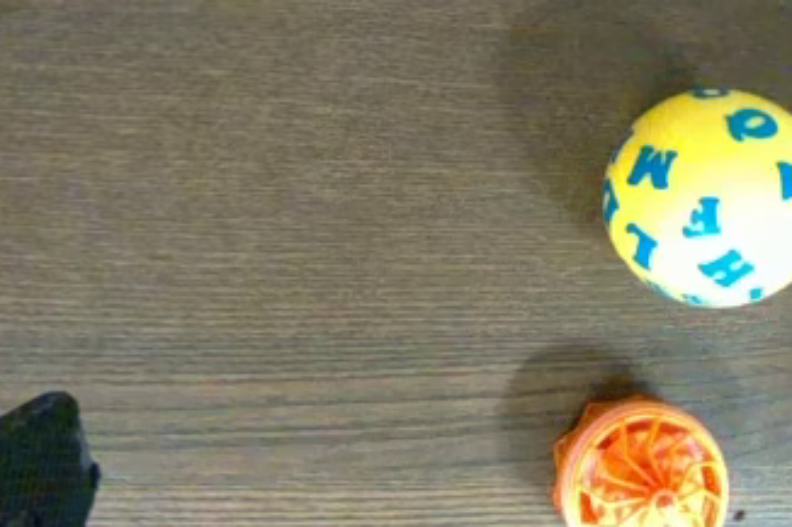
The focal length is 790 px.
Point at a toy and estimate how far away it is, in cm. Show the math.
Pixel: (640, 494)
Edges: (555, 490), (727, 490)
Size in the image = 727 - 555 = 172 px
True size ≈ 5.3 cm
Depth = focal length × true size / size in the image = 790 × 5.3 / 172 = 24.3 cm
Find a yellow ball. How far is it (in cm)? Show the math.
Pixel: (720, 190)
Edges: (709, 304), (726, 91)
Size in the image = √((726 - 709)² + (304 - 91)²) = 214 px
True size ≈ 6.1 cm
Depth = focal length × true size / size in the image = 790 × 6.1 / 214 = 22.5 cm
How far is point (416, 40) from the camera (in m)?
0.270
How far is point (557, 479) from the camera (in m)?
0.242
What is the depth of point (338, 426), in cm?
25.1
